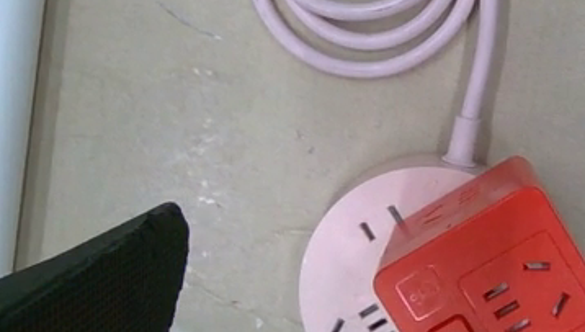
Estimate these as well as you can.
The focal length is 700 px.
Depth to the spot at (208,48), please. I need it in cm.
30.7
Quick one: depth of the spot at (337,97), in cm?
29.7
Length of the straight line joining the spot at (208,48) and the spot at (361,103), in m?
0.069
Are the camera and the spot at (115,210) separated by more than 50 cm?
No.
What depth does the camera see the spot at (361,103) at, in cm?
29.4
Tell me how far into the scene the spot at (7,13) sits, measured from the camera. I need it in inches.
11.9
